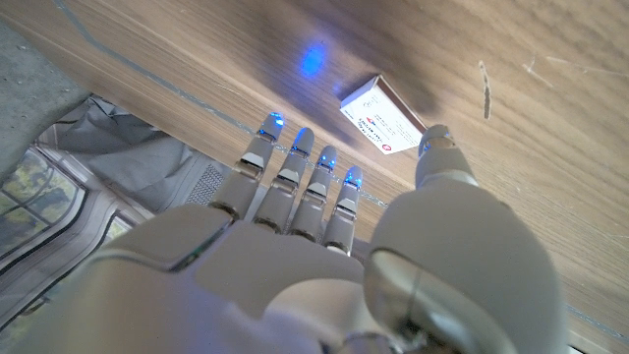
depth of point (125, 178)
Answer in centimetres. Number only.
44.3
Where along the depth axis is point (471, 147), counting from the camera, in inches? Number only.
6.0
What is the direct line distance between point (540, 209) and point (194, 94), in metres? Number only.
0.364
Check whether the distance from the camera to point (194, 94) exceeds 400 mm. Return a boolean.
false
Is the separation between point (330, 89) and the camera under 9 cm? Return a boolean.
false
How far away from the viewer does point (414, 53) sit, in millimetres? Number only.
115
